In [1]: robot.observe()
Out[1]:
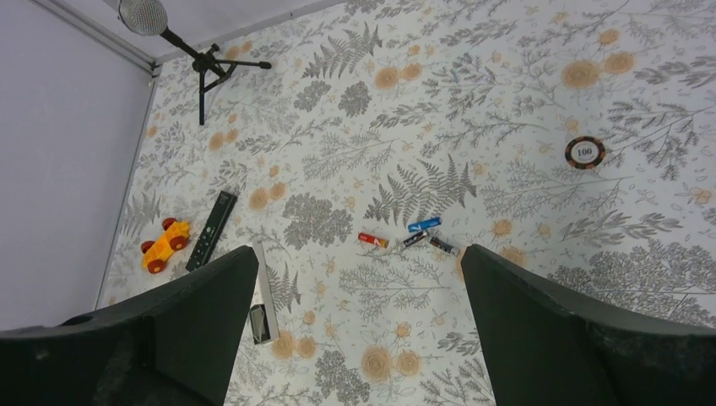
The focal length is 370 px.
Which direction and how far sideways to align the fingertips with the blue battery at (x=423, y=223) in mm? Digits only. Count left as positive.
-80
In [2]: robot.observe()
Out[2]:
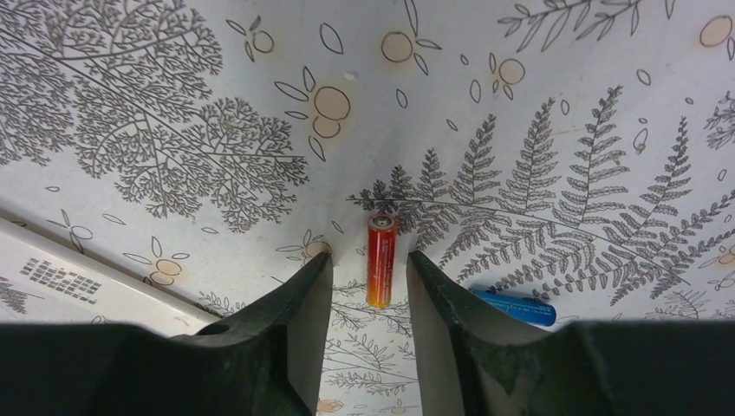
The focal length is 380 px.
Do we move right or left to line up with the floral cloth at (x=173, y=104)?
left
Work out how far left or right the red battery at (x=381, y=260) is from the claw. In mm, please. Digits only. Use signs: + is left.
-5
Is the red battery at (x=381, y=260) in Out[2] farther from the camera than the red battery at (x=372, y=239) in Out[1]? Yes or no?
No
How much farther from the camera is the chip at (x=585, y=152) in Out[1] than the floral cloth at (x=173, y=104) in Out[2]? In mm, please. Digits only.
305
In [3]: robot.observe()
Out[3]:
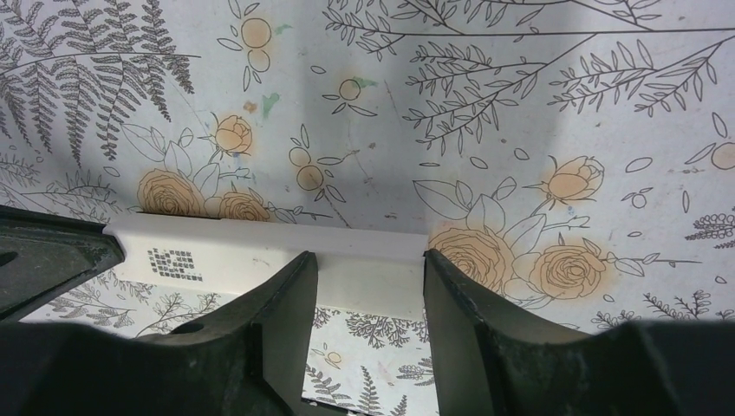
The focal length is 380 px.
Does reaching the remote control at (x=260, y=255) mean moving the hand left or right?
left
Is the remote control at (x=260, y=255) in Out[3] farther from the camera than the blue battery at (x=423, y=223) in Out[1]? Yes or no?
No
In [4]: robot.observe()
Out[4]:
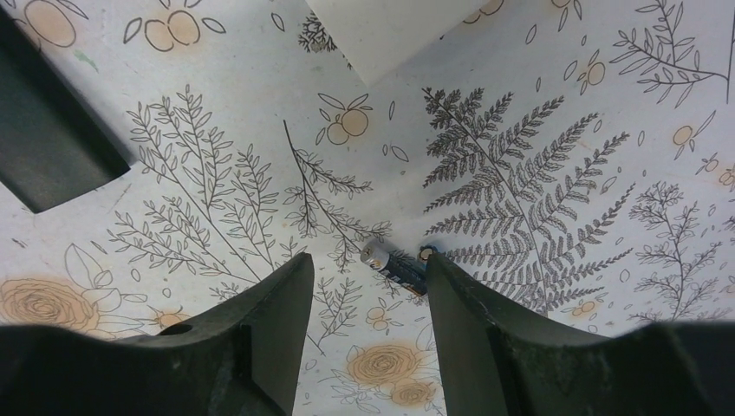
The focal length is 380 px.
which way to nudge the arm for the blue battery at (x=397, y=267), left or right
right
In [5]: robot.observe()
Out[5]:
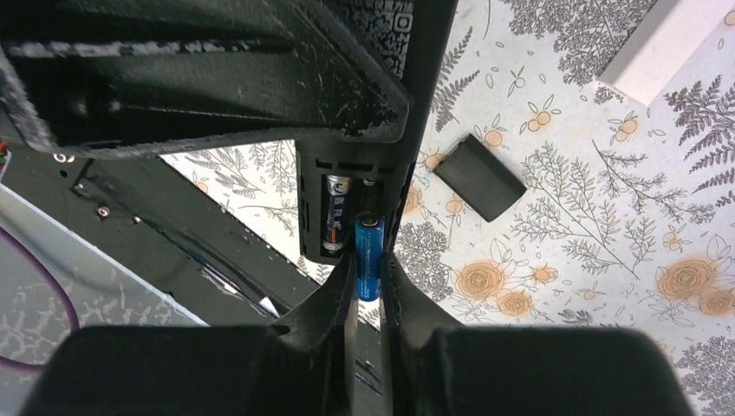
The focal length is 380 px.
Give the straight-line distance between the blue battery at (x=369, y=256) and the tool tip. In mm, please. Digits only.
18
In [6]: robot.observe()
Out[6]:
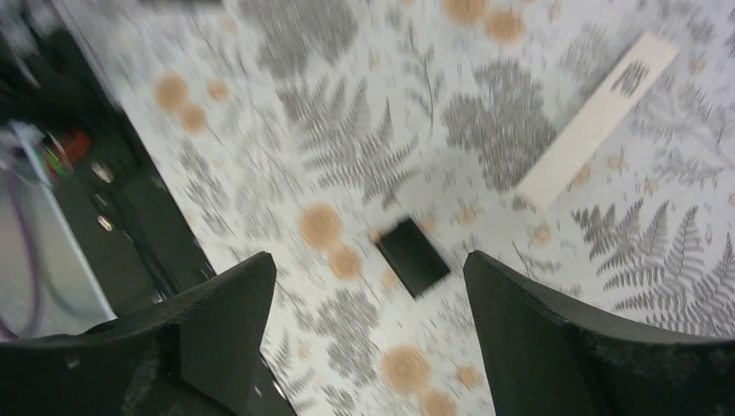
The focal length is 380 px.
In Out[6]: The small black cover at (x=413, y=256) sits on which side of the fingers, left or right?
right
